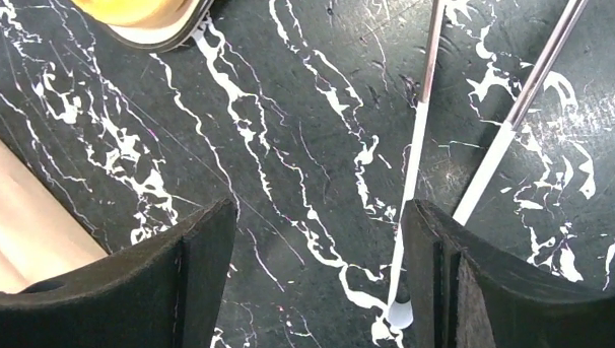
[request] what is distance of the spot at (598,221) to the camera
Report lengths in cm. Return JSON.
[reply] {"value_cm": 24.2}
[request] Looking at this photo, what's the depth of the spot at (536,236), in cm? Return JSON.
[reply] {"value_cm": 25.6}
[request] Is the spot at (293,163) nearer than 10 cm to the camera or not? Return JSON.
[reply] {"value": false}
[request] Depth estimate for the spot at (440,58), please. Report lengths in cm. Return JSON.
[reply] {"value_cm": 24.2}
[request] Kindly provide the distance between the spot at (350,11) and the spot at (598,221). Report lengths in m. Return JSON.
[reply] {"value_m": 0.188}
